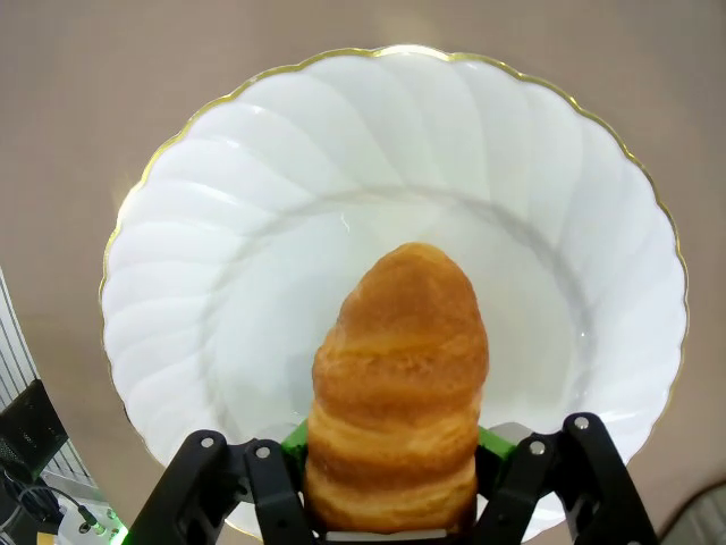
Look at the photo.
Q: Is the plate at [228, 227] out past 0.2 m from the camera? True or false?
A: False.
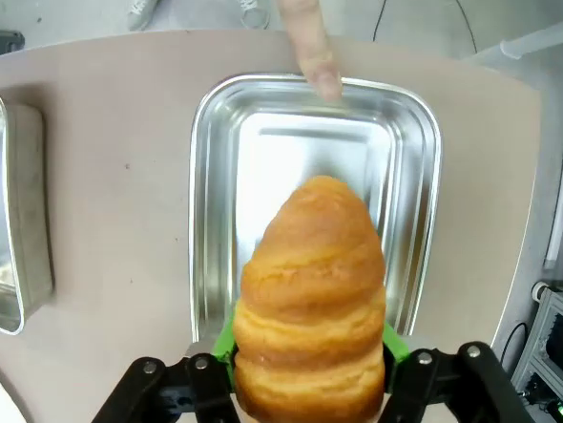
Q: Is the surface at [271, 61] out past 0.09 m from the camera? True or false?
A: True.
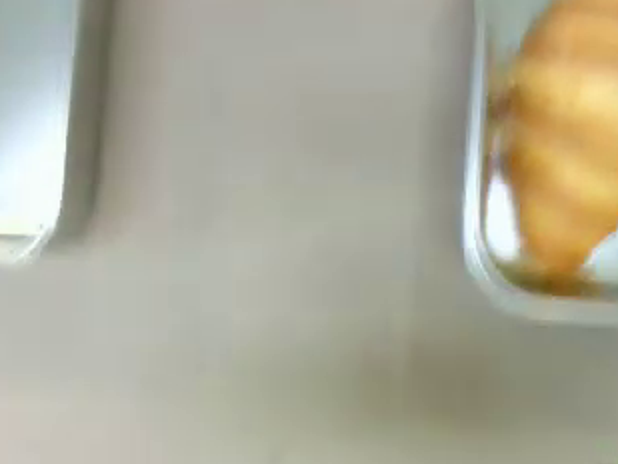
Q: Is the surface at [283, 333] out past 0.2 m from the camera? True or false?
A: True.
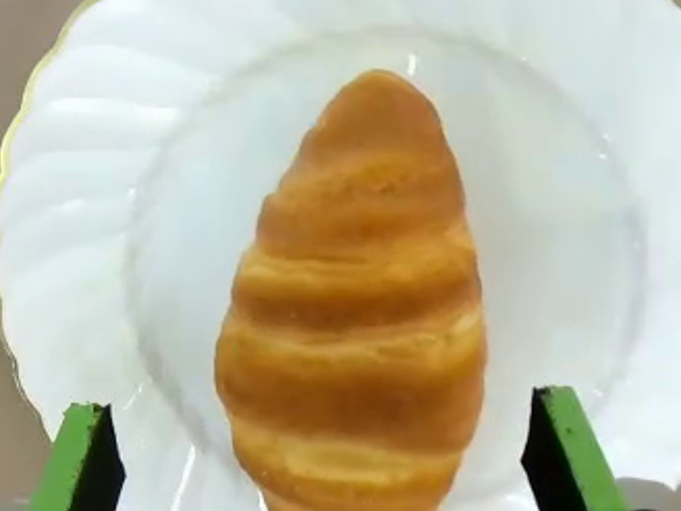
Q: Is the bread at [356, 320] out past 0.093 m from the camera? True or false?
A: True.
